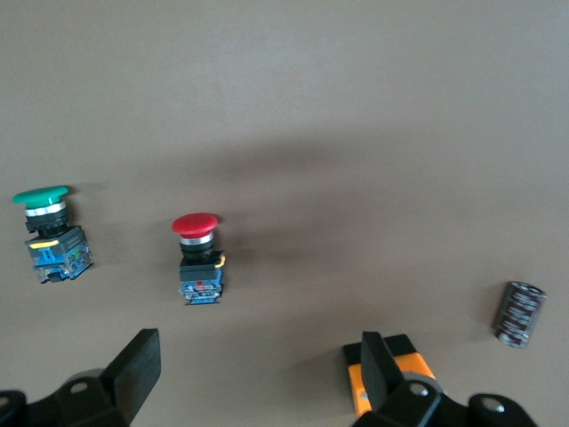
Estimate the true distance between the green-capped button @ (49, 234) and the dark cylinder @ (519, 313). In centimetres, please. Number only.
44.2

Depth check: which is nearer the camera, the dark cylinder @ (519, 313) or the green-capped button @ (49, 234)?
green-capped button

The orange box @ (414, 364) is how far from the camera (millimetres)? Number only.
326

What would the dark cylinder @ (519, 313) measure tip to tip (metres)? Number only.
0.066

